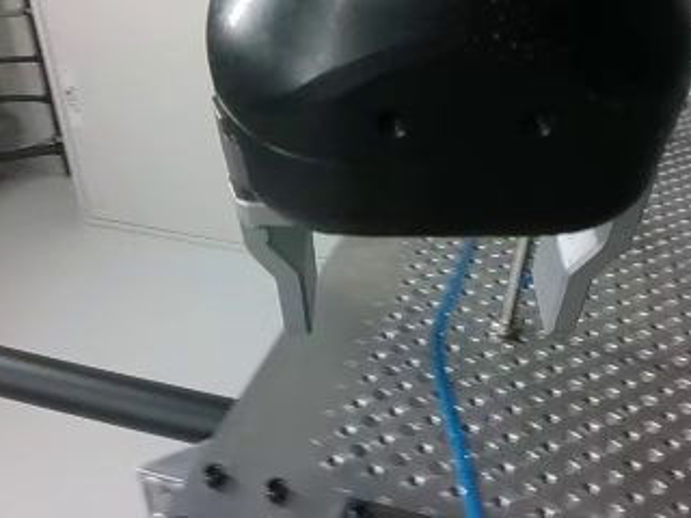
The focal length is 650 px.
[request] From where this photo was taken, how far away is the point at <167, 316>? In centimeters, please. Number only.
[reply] 149.4
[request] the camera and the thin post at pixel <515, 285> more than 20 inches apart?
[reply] no
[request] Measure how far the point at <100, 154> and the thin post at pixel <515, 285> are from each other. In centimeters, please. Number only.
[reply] 151.0
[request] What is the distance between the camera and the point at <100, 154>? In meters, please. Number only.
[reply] 1.686
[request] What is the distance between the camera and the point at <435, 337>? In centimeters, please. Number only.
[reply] 39.6
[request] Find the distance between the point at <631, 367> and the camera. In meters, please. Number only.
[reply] 0.374
